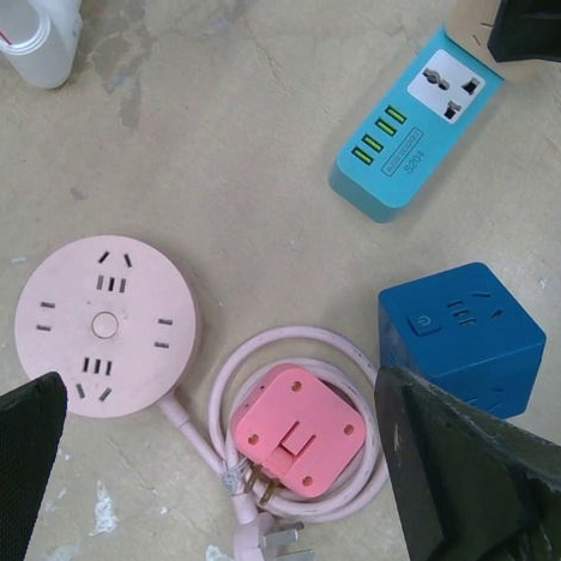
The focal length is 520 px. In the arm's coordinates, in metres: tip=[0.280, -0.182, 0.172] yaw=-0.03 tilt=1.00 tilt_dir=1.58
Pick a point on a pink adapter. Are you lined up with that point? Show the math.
Pink adapter: pixel (297, 426)
Going straight down, the gripper lands at: (252, 375)
Offset right in the image ≈ 0.026 m
Offset up in the image ≈ -0.026 m
Image right, in the arm's axes = (cos(yaw), sin(yaw)) = (cos(-0.03), sin(-0.03)) = (1.000, -0.030)
Image up, in the arm's axes = (-sin(yaw), cos(yaw)) = (0.030, 1.000)
Move = offset right * image right + offset up * image up = 0.026 * (1.000, -0.030) + (-0.026) * (0.030, 1.000) = (0.025, -0.027) m
Target = tip + move = (0.280, -0.182) + (0.025, -0.027) = (0.305, -0.209) m
Distance to move = sqrt(0.025^2 + (-0.027)^2) = 0.037 m
Lined up (within 0.02 m)? 0.037 >= 0.02, so no
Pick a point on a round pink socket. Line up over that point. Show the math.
Round pink socket: pixel (107, 312)
Going straight down, the gripper lands at: (252, 375)
Offset right in the image ≈ -0.078 m
Offset up in the image ≈ 0.034 m
Image right, in the arm's axes = (cos(yaw), sin(yaw)) = (cos(-0.03), sin(-0.03)) = (1.000, -0.030)
Image up, in the arm's axes = (-sin(yaw), cos(yaw)) = (0.030, 1.000)
Move = offset right * image right + offset up * image up = -0.078 * (1.000, -0.030) + 0.034 * (0.030, 1.000) = (-0.077, 0.036) m
Target = tip + move = (0.280, -0.182) + (-0.077, 0.036) = (0.203, -0.146) m
Distance to move = sqrt((-0.077)^2 + 0.036^2) = 0.085 m
Lined up before moving (within 0.02 m)? 0.085 >= 0.02, so no
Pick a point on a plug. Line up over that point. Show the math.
Plug: pixel (263, 540)
Going straight down, the gripper lands at: (252, 375)
Offset right in the image ≈ 0.008 m
Offset up in the image ≈ -0.085 m
Image right, in the arm's axes = (cos(yaw), sin(yaw)) = (cos(-0.03), sin(-0.03)) = (1.000, -0.030)
Image up, in the arm's axes = (-sin(yaw), cos(yaw)) = (0.030, 1.000)
Move = offset right * image right + offset up * image up = 0.008 * (1.000, -0.030) + (-0.085) * (0.030, 1.000) = (0.005, -0.085) m
Target = tip + move = (0.280, -0.182) + (0.005, -0.085) = (0.285, -0.267) m
Distance to move = sqrt(0.005^2 + (-0.085)^2) = 0.085 m
Lined up before moving (within 0.02 m)? 0.085 >= 0.02, so no
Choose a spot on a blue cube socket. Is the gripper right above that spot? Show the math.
Blue cube socket: pixel (460, 335)
Going straight down, the gripper lands at: (252, 375)
Offset right in the image ≈ 0.098 m
Offset up in the image ≈ 0.019 m
Image right, in the arm's axes = (cos(yaw), sin(yaw)) = (cos(-0.03), sin(-0.03)) = (1.000, -0.030)
Image up, in the arm's axes = (-sin(yaw), cos(yaw)) = (0.030, 1.000)
Move = offset right * image right + offset up * image up = 0.098 * (1.000, -0.030) + 0.019 * (0.030, 1.000) = (0.099, 0.016) m
Target = tip + move = (0.280, -0.182) + (0.099, 0.016) = (0.379, -0.166) m
Distance to move = sqrt(0.099^2 + 0.016^2) = 0.100 m
Lined up (within 0.02 m)? 0.100 >= 0.02, so no
